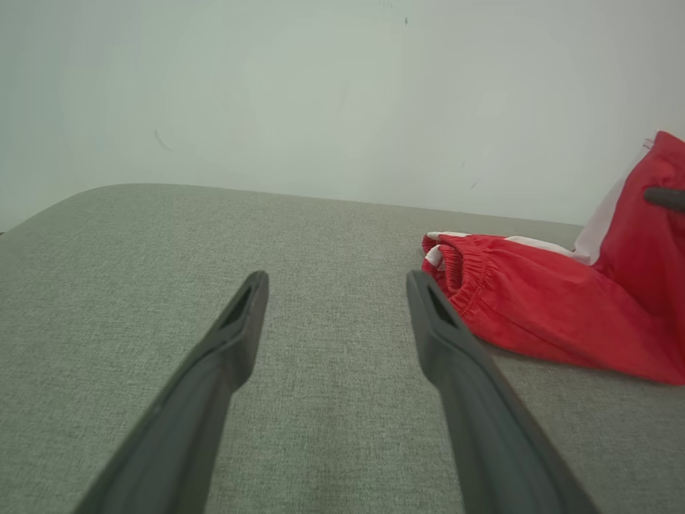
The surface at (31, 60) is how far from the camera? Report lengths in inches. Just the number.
18.6

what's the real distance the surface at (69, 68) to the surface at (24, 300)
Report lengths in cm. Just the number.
44.5

